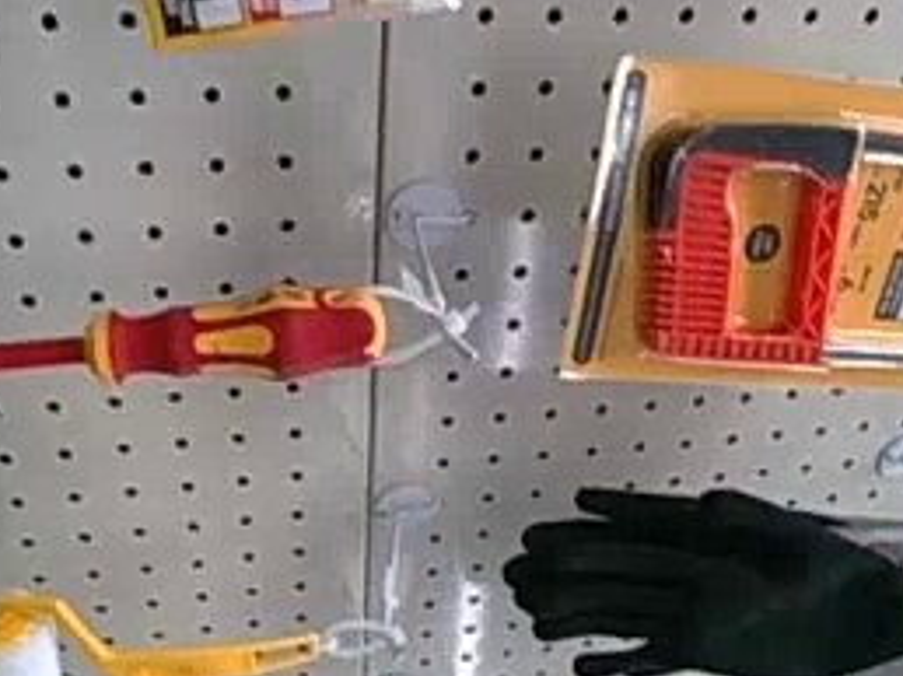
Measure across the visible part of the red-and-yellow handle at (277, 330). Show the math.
Physical size: about 9.9 cm
Edges: (85, 338), (382, 327)
Size in pixels = sqrt((382 - 85)^2 + (338 - 327)^2) = 297 px
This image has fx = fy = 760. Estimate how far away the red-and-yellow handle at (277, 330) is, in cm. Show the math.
Depth = focal length * physical size / size in pixels = 760 * 9.9 / 297 = 25.3 cm
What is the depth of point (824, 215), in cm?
27.4
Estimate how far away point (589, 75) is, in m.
0.329
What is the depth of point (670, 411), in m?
0.428
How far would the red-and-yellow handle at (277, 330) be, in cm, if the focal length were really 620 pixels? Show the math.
Depth = focal length * physical size / size in pixels = 620 * 9.9 / 297 = 20.7 cm
